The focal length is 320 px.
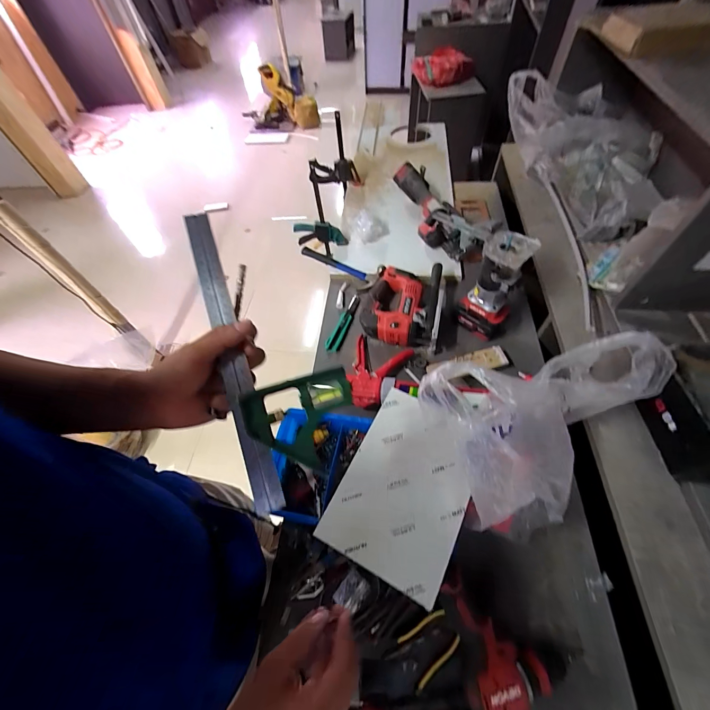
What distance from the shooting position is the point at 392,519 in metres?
0.52

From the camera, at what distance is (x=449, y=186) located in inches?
47.26

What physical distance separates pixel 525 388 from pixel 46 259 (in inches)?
60.79

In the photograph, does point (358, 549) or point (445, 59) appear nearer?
point (358, 549)

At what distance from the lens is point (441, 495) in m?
0.53

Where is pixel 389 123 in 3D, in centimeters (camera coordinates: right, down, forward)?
(15.9, -106.2, 145.9)

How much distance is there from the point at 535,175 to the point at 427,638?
1242mm

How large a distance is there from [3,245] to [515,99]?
170.3 cm

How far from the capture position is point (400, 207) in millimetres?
1082

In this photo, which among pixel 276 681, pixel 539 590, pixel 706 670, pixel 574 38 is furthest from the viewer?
pixel 574 38

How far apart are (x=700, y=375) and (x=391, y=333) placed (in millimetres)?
581

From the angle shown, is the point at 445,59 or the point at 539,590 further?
the point at 445,59

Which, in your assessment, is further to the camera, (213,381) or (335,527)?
(335,527)

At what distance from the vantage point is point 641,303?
0.69 meters

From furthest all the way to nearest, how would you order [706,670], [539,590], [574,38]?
[574,38] → [539,590] → [706,670]

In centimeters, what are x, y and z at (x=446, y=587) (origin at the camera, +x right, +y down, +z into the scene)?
(14.0, 35.6, 48.7)

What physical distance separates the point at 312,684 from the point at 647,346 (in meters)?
0.59

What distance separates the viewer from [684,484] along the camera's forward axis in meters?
0.50

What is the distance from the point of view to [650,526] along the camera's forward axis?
489 mm

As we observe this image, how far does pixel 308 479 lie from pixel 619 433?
1.879 feet

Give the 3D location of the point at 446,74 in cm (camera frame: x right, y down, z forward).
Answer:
(59.0, -180.2, 204.0)

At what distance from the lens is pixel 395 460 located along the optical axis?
1.876 feet

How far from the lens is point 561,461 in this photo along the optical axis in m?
0.46
